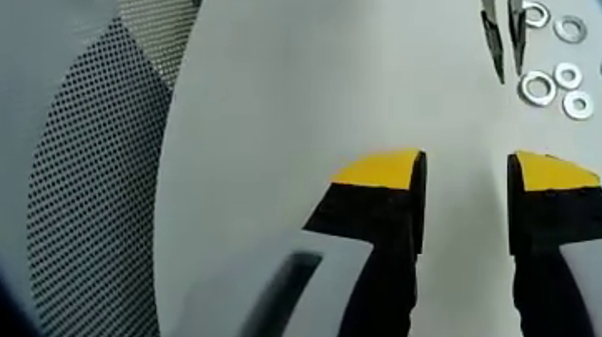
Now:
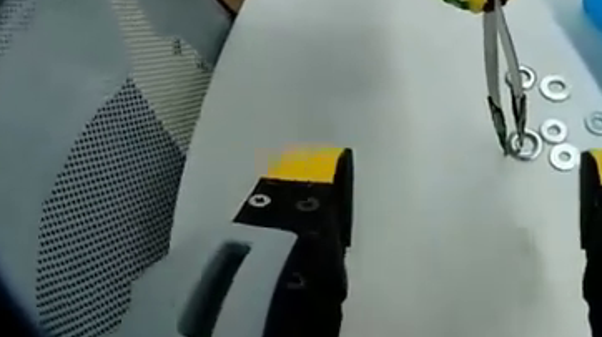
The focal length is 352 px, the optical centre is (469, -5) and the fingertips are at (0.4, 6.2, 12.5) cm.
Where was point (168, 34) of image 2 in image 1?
out of view
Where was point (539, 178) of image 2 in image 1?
[552, 126]
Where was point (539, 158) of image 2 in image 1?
[552, 104]
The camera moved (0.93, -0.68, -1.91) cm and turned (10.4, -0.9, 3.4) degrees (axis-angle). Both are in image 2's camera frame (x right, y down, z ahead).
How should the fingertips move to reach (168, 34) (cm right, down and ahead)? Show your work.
In image 1: out of view, so can't triangulate
Depth: about 20.1 cm
Right of the camera: about -23.8 cm
Down from the camera: about 3.1 cm
Offset = (right, down, depth) - fingertips = (-23.8, 3.1, 20.1) - (0.4, 6.2, 12.5) = (-24.2, -3.1, 7.6) cm
Would closing now pinch that exact spot? no
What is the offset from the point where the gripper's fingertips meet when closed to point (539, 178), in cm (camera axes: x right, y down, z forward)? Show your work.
In image 1: (552, 126)
Lens distortion: noticeable, but triangulation still works here
Corrected for the turn = (552, 126) rotated by (-10.4, 0.9, -3.4) degrees = (576, 200)
Parallax in x = 576 - 539 = 37 px
Pixels from centre = 576 - 469 = 107 px
Depth = (focal length * move right - pixels from centre * move ahead) / parallax = (352 * 0.93 - 107 * (-1.91)) / 37 = (327.36 - (-204.37)) / 37 = 531.73 / 37 = 14.4 cm
Right of the camera: about 3.2 cm
Down from the camera: about 8.5 cm
Offset = (right, down, depth) - fingertips = (3.2, 8.5, 14.4) - (0.4, 6.2, 12.5) = (2.8, 2.3, 1.9) cm
Would closing now pinch that exact spot? no
